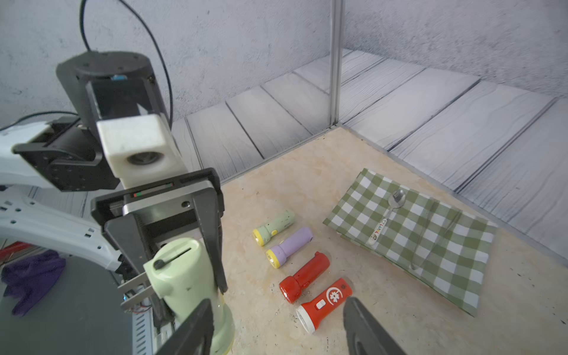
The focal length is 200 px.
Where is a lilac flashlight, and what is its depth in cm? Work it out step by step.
Location: (279, 253)
Opposite edges: (269, 261), (312, 233)
Span in pixels = sqrt((312 - 269)**2 + (261 - 233)**2) = 51 px
Actual span ~ 12.0 cm
Distance from the camera = focal length * actual span / span in pixels = 200 * 12.0 / 51 = 47.1 cm
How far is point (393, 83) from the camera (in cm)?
57.8
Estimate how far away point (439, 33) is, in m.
0.450
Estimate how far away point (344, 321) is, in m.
0.091
